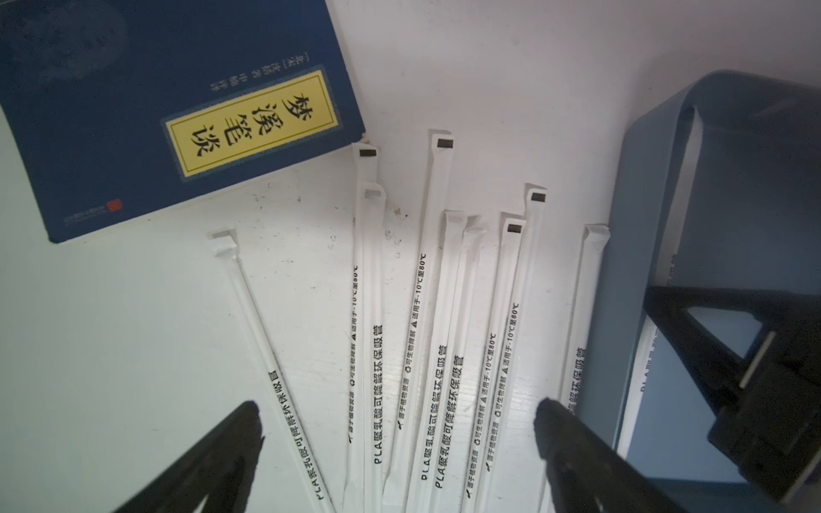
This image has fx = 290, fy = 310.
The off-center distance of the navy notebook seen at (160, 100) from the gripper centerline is 13.6 cm to the left.
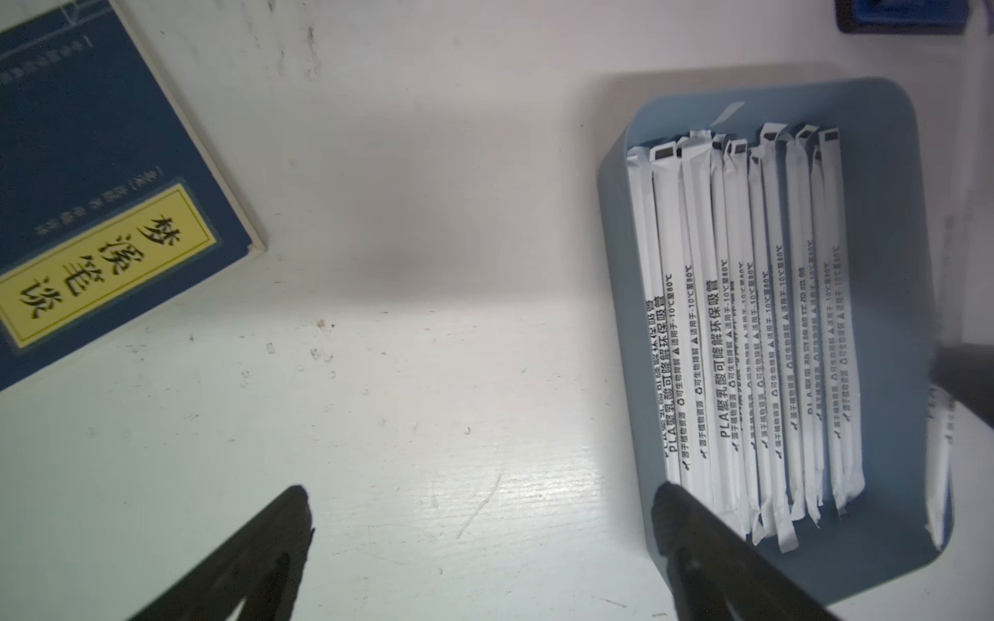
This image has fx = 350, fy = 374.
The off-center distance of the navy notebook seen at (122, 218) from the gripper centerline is 17.1 cm to the left.
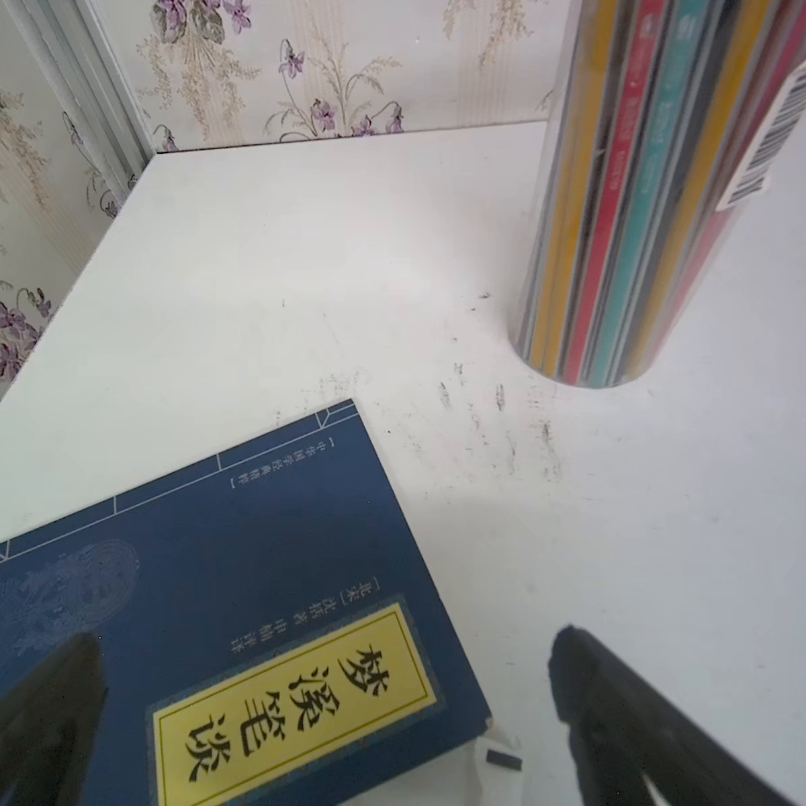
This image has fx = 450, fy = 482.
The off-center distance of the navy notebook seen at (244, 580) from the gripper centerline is 3.6 cm to the left.
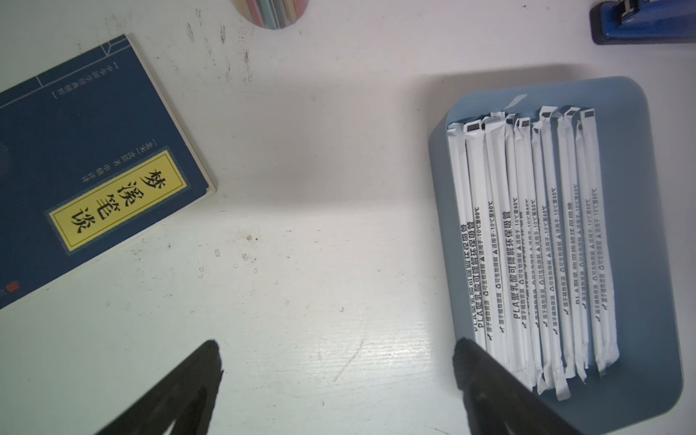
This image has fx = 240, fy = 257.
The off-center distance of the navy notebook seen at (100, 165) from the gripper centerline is 18.2 cm to the left.
